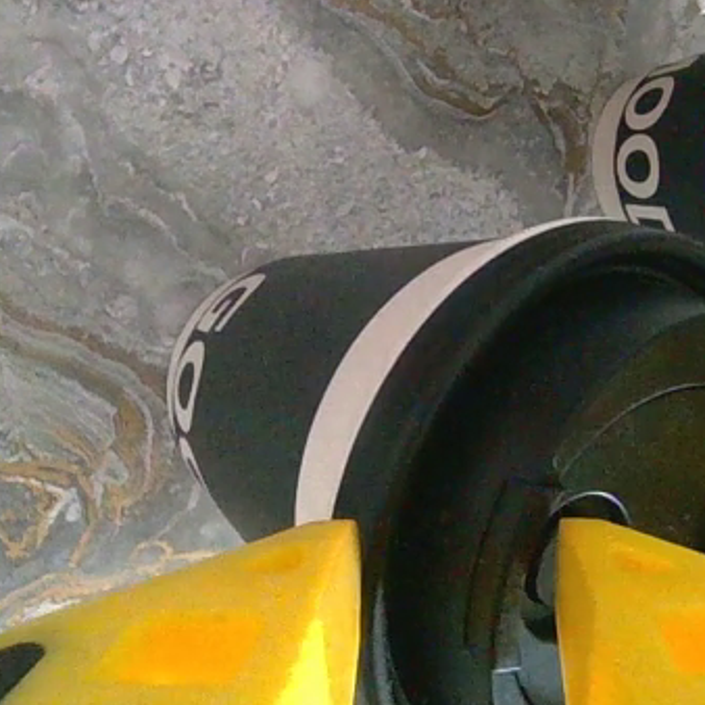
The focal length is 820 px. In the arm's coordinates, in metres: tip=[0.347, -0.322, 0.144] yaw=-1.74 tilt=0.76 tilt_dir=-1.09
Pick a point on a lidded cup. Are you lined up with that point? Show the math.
Lidded cup: pixel (603, 447)
Where the gripper would land if lowered vertically: (457, 567)
Offset right in the image: about 0.018 m
Offset up in the image: about 0.012 m
Image right, in the arm's axes = (cos(yaw), sin(yaw)) = (cos(-1.74), sin(-1.74)) = (-0.168, -0.986)
Image up, in the arm's axes = (-sin(yaw), cos(yaw)) = (0.986, -0.168)
Move = offset right * image right + offset up * image up = 0.018 * (-0.168, -0.986) + 0.012 * (0.986, -0.168) = (0.009, -0.020) m
Goal = tip + move = (0.347, -0.322) + (0.009, -0.020) = (0.356, -0.342) m
Distance to move = sqrt(0.009^2 + (-0.020)^2) = 0.022 m
Lined up (within 0.02 m)? 0.022 >= 0.02, so no
